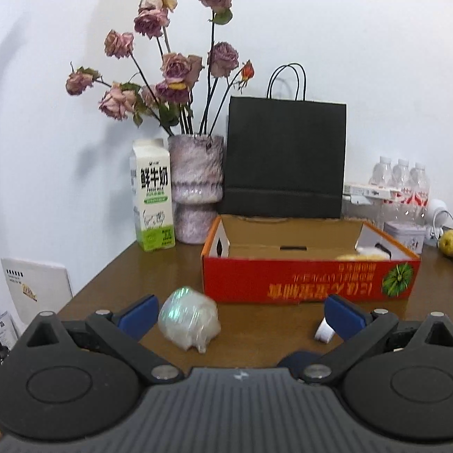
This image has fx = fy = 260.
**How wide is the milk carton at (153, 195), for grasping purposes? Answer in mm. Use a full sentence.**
Side to side, the width of the milk carton at (153, 195) is about 78 millimetres.

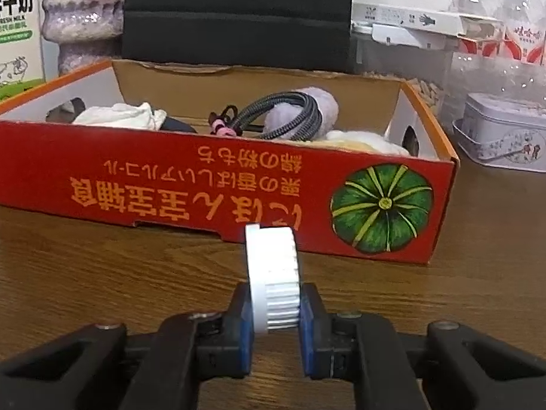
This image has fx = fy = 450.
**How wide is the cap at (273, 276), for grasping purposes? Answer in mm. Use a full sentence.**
Side to side, the width of the cap at (273, 276) is about 15 millimetres.

